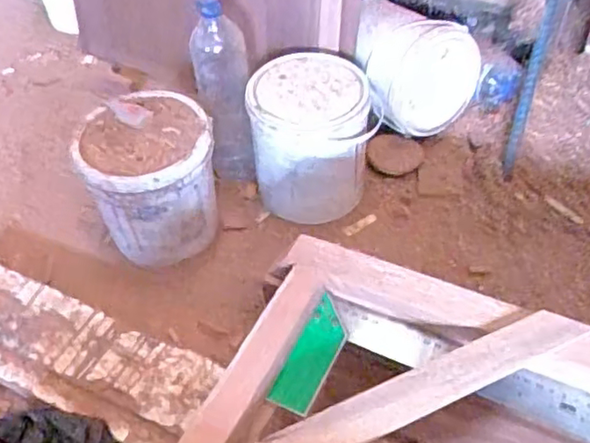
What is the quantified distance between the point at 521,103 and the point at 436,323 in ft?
2.17

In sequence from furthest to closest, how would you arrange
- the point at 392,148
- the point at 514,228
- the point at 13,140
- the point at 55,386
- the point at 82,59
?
the point at 82,59, the point at 13,140, the point at 392,148, the point at 514,228, the point at 55,386

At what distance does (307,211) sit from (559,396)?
0.55m

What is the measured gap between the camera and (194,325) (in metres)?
0.88

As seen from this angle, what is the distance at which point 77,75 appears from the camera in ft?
4.39

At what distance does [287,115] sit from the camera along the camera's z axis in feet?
2.98

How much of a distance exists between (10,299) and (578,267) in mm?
822

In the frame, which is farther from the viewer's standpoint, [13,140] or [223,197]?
[13,140]

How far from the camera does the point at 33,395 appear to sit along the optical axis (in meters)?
0.79

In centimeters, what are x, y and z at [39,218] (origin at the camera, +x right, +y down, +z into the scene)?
(-43.2, -0.5, 106.0)

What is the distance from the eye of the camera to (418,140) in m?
1.15

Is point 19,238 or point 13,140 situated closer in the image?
point 19,238

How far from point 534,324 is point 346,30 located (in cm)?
75.9

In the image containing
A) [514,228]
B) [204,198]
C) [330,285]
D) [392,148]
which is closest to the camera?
[330,285]

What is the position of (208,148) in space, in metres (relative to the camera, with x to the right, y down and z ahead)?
(-0.119, -0.101, 0.861)

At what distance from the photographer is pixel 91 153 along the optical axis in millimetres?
836

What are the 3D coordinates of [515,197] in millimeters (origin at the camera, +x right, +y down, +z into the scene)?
(358, -39, 1016)

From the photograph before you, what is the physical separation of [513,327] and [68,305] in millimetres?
595

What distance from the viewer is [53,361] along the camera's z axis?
0.80 metres

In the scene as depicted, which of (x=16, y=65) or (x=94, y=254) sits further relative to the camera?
(x=16, y=65)

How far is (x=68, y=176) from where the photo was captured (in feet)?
3.70

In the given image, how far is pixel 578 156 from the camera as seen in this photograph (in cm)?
106.3

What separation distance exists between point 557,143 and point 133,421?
809 millimetres
